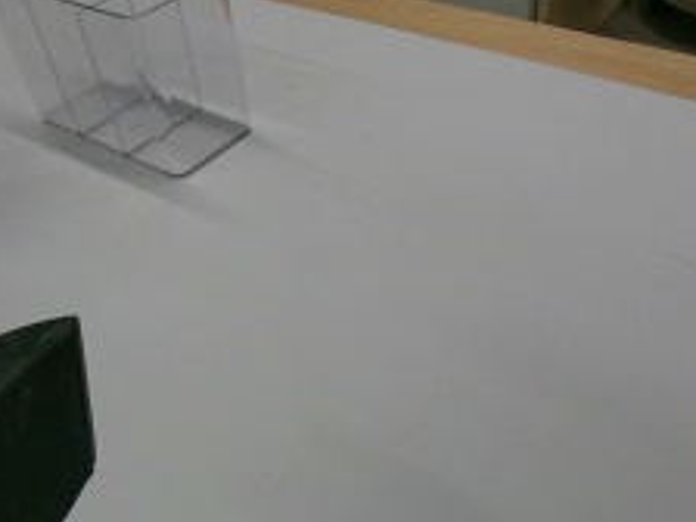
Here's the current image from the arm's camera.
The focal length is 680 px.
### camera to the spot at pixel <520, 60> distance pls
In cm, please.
Around 42.1 cm.

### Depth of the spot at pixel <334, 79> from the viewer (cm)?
Around 42.1 cm.

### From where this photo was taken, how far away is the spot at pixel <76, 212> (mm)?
Around 338 mm.

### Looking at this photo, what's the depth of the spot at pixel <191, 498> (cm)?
Around 21.5 cm.

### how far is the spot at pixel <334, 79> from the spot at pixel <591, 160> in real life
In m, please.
Around 0.165 m.

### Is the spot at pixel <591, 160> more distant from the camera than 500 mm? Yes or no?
No.

